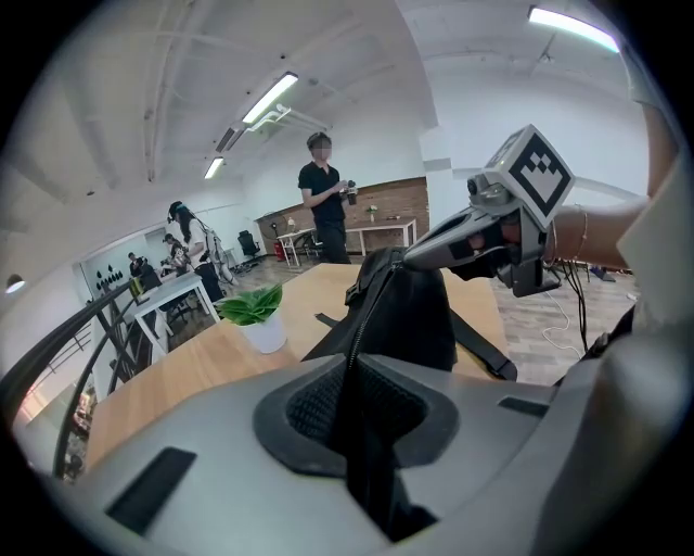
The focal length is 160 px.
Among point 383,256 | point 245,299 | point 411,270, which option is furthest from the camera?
point 245,299

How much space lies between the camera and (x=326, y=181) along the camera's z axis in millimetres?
1352

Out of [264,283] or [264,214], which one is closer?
[264,283]

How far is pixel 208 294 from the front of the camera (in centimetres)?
144.8

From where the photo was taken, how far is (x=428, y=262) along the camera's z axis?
16.1 centimetres

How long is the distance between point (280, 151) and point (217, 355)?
4.592m

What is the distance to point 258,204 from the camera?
176.67 inches

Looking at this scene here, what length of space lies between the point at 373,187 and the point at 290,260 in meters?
2.663

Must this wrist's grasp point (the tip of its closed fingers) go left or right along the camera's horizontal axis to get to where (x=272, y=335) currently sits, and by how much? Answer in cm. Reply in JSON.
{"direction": "left", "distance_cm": 16.9}

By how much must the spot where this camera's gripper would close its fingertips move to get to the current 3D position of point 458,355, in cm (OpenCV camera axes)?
(18.7, 8.6, 13.1)

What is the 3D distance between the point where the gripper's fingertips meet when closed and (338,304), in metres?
0.382

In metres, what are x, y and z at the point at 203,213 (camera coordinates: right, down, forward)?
(-4.289, -1.883, 3.766)

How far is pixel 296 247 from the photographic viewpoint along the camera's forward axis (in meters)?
3.930

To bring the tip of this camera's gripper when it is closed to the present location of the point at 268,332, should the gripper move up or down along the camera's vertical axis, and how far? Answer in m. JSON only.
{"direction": "down", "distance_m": 0.065}

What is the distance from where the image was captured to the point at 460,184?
1.942 metres

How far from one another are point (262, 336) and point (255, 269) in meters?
4.519

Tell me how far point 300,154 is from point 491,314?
4207 mm

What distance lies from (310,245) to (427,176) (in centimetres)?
270.3

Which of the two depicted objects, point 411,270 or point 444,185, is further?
point 444,185

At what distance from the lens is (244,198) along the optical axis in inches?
183.74

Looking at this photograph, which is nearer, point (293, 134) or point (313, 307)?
point (313, 307)

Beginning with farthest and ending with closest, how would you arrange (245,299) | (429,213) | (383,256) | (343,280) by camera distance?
(429,213), (343,280), (245,299), (383,256)

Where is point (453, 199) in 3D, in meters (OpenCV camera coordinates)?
(1.608, -1.170, 2.090)

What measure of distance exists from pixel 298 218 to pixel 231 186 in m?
2.877

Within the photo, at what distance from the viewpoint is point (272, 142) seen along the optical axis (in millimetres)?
3230

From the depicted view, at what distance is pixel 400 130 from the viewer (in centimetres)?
209.0

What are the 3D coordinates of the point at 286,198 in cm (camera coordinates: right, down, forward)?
(-155.5, -201.4, 383.3)
